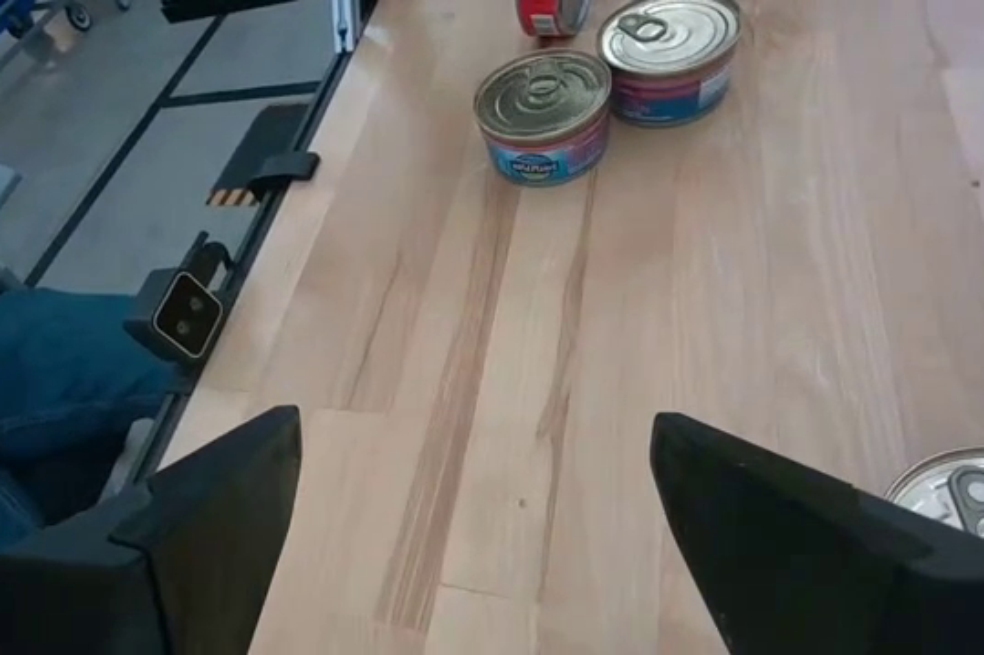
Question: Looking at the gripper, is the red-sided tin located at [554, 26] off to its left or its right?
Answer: Right

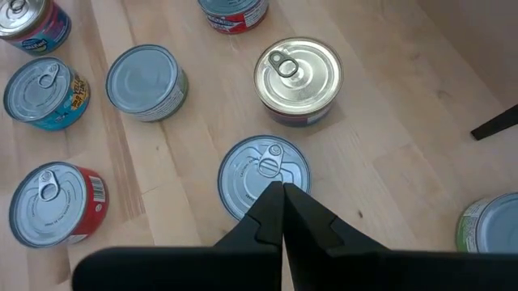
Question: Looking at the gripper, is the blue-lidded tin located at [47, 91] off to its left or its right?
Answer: Left

